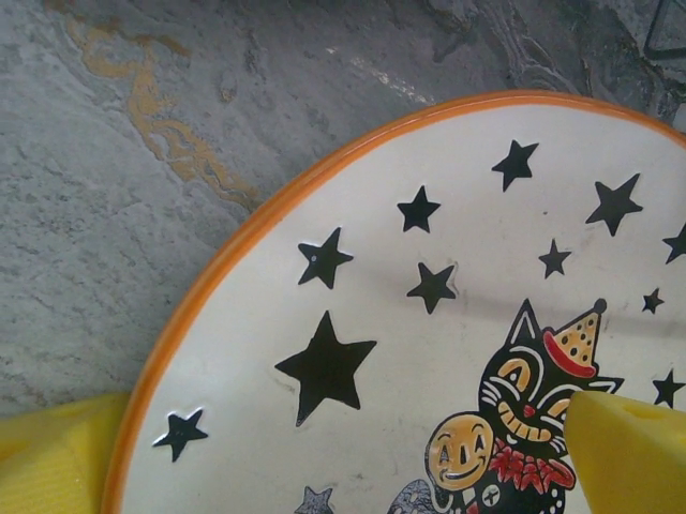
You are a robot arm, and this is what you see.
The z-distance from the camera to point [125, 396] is 0.09 m.
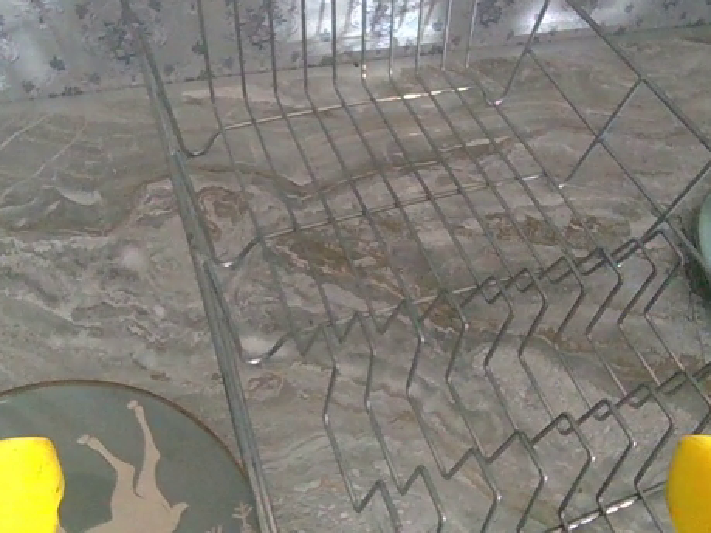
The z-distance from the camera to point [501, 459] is 0.36 m.
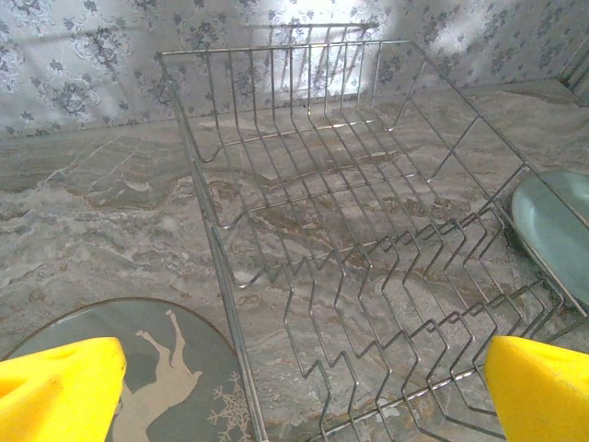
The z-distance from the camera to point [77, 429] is 0.08 m.
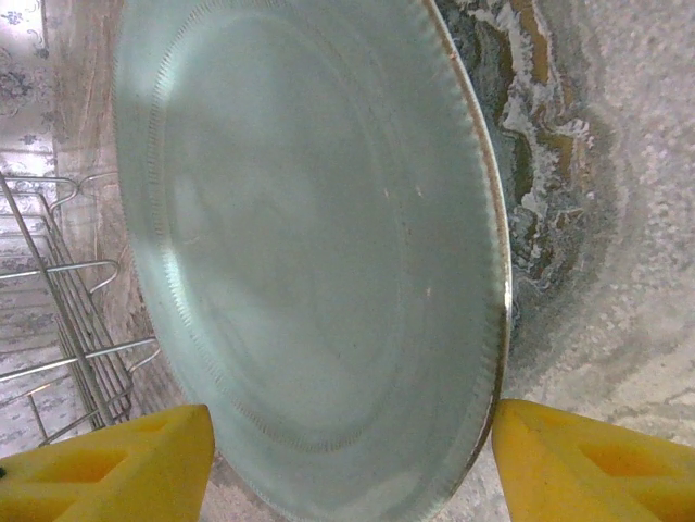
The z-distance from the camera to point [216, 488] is 0.29 m.
